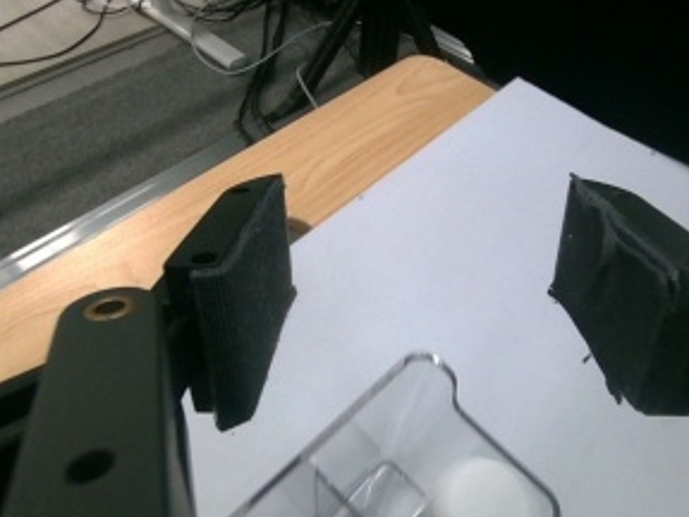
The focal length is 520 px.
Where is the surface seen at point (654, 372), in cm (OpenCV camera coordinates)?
(5.1, 1.9, 8.1)

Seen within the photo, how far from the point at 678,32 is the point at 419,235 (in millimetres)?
602

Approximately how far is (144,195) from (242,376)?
1169 millimetres

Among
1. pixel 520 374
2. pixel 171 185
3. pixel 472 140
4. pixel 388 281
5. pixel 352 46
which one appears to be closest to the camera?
pixel 520 374

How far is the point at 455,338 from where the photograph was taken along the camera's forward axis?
0.896 feet

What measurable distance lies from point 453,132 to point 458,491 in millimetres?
290

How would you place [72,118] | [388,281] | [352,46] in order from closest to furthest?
[388,281]
[72,118]
[352,46]

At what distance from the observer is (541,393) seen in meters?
0.254

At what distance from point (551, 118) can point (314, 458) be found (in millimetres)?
344

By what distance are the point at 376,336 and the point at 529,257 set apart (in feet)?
0.363

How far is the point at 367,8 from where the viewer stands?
1.213 meters

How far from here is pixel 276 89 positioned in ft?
4.658

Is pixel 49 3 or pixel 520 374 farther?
pixel 49 3

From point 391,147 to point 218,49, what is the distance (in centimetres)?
123.2

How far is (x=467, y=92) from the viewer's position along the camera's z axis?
44.3 cm

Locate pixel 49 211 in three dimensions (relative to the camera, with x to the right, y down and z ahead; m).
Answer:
(-0.609, -0.097, 1.133)

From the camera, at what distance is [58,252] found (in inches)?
42.05

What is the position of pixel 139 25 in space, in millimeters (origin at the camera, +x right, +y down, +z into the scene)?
(-592, -681, 1576)

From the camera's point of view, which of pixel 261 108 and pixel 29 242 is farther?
pixel 261 108

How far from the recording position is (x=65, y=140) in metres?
1.265

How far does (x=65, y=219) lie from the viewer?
3.684ft

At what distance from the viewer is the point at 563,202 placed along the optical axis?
1.109 feet

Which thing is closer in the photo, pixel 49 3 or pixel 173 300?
pixel 173 300
